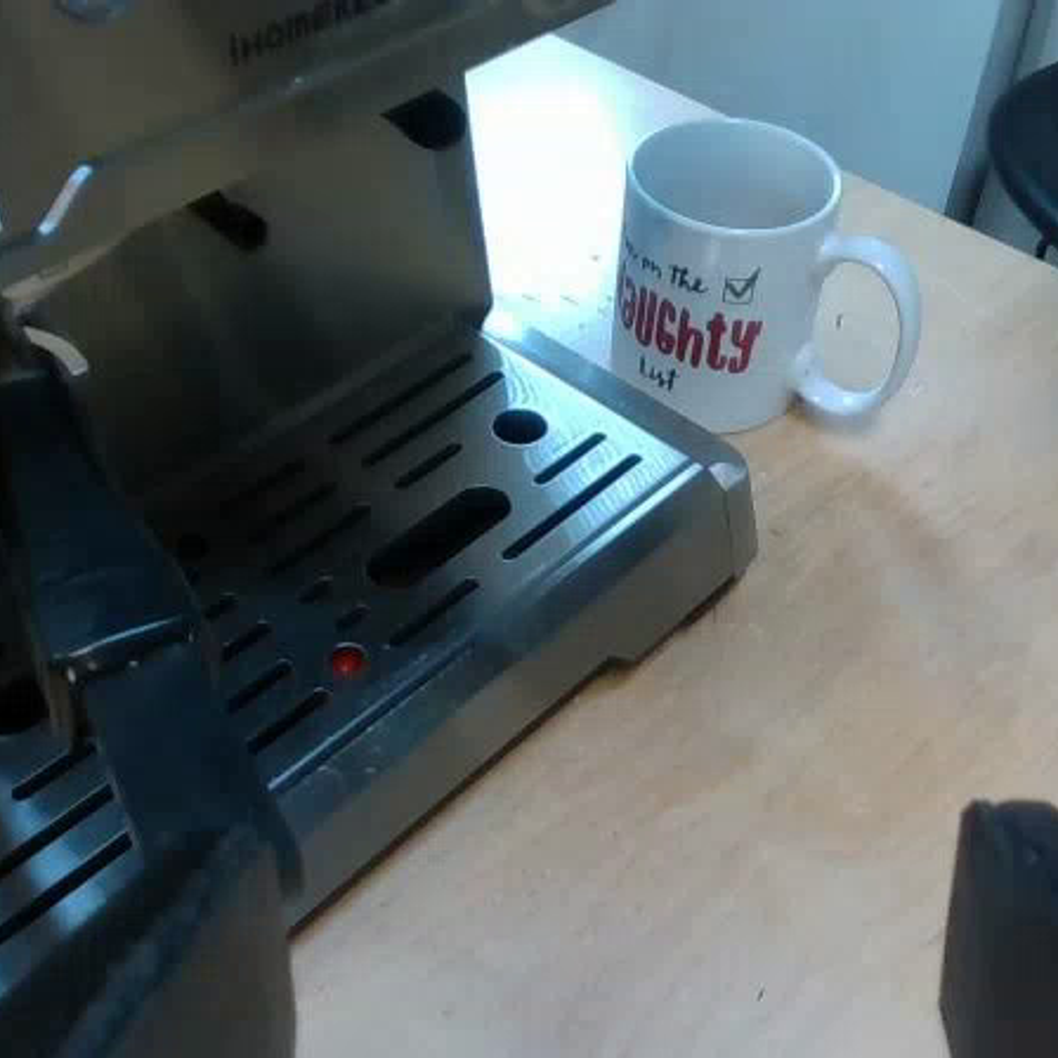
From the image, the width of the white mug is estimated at 109mm.
